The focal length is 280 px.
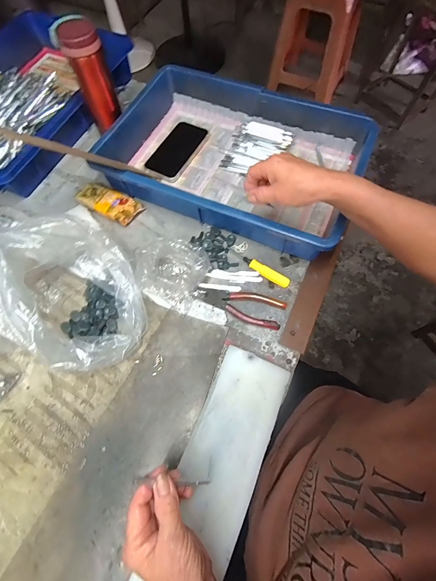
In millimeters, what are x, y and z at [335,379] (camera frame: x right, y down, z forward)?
(201, 153, 482)

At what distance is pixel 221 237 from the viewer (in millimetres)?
490

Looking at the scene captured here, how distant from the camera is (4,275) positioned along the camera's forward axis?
1.124 ft

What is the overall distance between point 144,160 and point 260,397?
0.485 meters

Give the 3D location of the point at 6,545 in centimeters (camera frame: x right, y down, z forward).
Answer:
(-24.4, 29.4, 32.5)

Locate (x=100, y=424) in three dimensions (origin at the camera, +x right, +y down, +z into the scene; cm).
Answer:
(-15.7, 17.9, 37.7)

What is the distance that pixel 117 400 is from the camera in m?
0.388

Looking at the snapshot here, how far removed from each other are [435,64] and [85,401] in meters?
2.242

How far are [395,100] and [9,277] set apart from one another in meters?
1.911

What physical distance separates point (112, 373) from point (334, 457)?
0.981 ft

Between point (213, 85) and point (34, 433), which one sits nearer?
point (34, 433)

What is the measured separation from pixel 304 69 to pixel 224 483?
211.5 centimetres

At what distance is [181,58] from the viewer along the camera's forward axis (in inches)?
68.00

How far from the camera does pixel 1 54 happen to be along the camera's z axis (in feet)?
2.375

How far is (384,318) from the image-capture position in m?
1.054

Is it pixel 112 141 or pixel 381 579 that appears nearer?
pixel 381 579

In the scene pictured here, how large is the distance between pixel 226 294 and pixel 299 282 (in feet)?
0.397

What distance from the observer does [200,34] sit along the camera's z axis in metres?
1.629

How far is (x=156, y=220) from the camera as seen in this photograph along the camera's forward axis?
0.511m

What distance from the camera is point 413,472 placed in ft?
0.672

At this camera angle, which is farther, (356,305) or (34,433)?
(356,305)

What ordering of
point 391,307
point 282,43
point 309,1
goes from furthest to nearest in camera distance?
point 282,43 > point 309,1 > point 391,307

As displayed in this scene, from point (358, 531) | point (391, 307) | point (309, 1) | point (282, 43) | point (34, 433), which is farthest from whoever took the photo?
point (282, 43)
